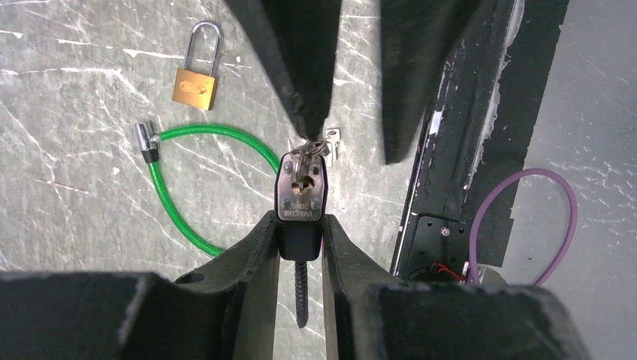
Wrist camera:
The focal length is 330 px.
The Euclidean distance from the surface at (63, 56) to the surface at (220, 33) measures 256 millimeters.
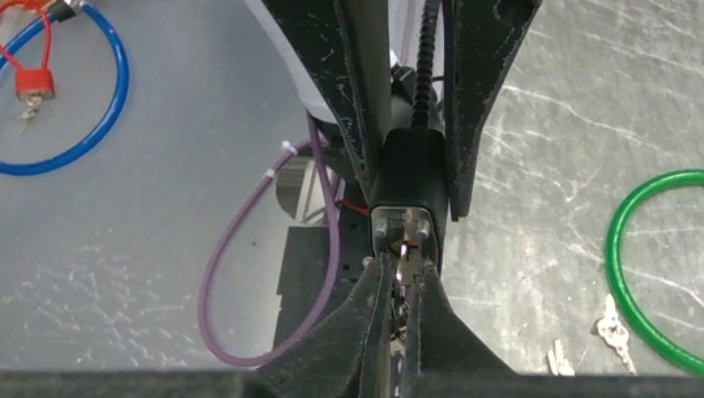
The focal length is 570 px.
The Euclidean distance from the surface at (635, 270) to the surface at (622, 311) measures 40 millimeters.
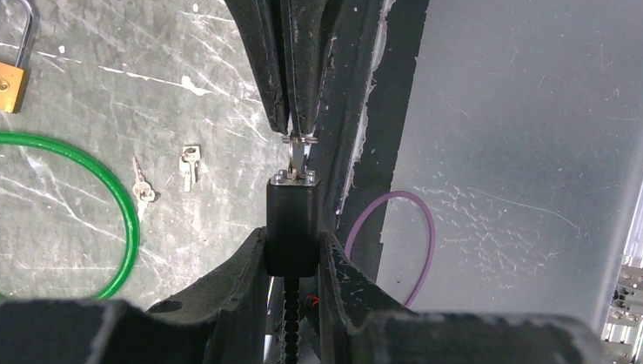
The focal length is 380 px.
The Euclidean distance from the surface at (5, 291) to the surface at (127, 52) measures 285 millimeters.
